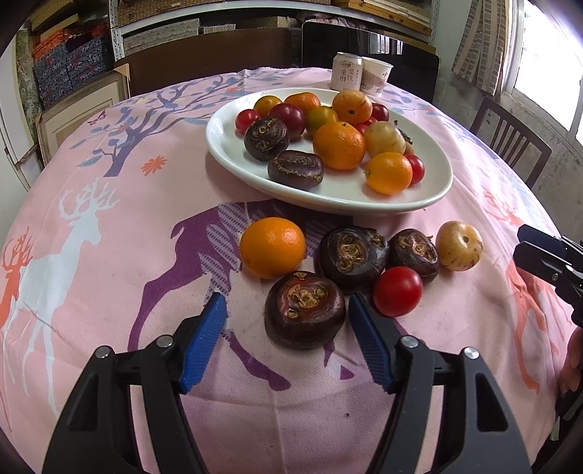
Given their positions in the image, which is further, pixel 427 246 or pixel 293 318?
pixel 427 246

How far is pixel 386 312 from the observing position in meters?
0.114

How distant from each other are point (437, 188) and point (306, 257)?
0.132m

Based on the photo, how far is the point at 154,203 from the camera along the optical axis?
0.171 meters

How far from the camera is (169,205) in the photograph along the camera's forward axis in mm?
170

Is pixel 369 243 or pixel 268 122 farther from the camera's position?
pixel 268 122

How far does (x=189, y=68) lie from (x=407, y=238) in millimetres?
1185

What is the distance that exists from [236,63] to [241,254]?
1154 mm

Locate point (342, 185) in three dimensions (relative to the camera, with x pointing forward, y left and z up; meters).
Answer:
(0.184, -0.042, 0.043)

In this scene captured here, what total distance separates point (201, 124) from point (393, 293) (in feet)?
0.969

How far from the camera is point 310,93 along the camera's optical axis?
0.768 ft

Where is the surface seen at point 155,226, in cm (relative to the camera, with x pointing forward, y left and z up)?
(15.6, 10.7, 0.8)

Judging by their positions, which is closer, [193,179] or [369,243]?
[369,243]

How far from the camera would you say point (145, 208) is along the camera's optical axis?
0.167 m

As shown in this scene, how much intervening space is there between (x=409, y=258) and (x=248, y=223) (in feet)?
0.371

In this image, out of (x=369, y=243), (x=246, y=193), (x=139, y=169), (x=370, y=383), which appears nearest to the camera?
(x=370, y=383)

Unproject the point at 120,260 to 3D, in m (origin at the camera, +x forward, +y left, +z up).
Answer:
(0.133, 0.126, -0.017)

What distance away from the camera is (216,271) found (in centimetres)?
13.8

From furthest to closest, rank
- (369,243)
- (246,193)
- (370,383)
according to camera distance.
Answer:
(246,193), (369,243), (370,383)

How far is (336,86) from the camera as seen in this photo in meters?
0.401

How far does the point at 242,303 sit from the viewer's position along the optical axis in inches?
4.97

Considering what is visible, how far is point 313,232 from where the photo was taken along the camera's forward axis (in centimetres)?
16.2

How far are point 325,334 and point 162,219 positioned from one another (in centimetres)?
14.7
